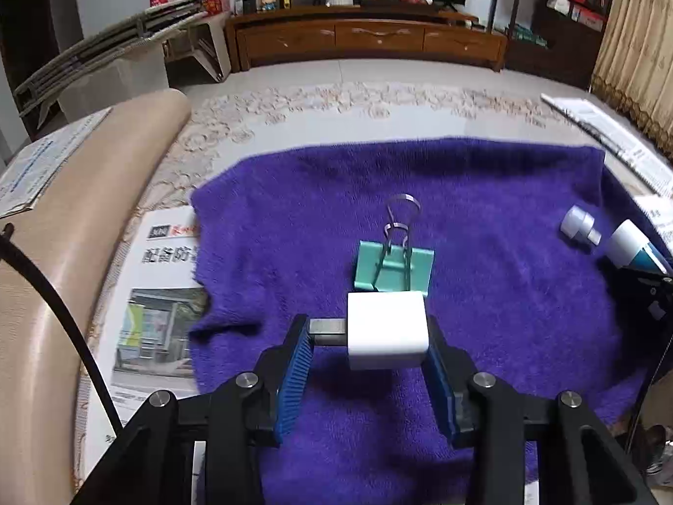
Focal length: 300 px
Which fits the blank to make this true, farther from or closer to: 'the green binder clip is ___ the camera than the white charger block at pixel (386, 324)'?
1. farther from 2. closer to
1.

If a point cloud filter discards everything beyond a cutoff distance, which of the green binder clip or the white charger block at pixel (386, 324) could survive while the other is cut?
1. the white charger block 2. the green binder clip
1.

